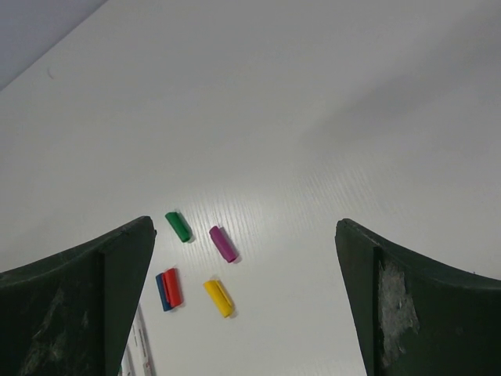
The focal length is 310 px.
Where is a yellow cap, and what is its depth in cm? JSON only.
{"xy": [213, 286], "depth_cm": 32.2}
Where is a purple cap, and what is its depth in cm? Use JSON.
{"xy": [218, 236], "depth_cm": 33.0}
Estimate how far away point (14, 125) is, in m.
0.576
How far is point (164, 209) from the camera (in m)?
0.379
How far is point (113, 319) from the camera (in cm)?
10.7
